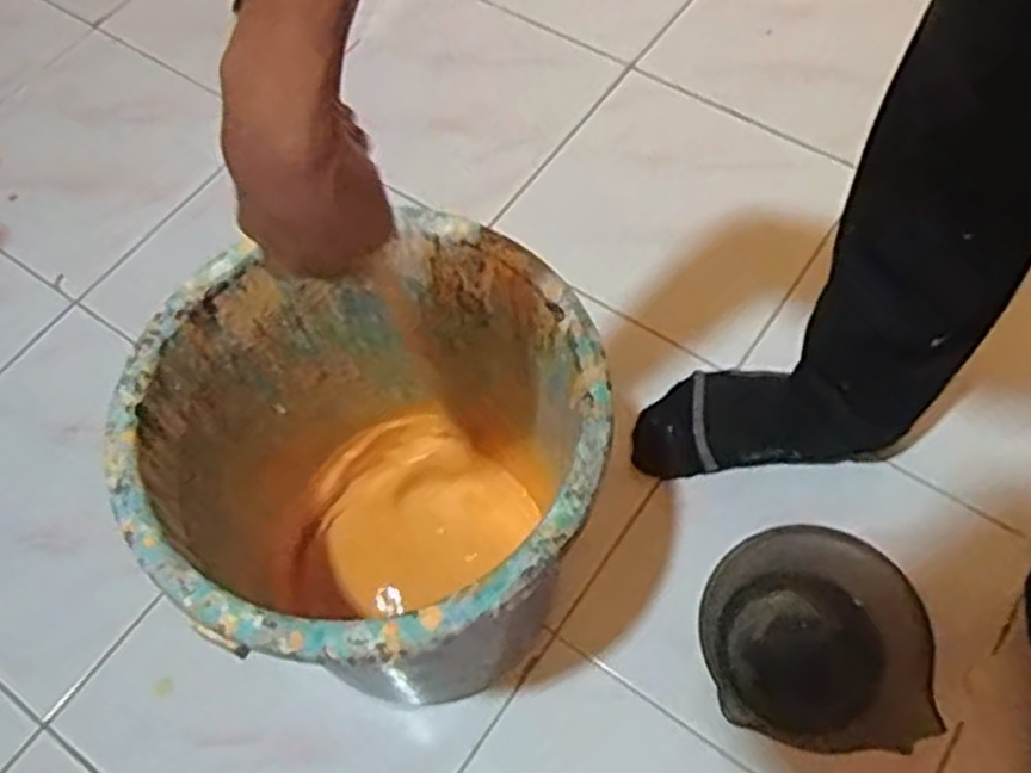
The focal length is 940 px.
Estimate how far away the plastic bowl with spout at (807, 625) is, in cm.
74.4
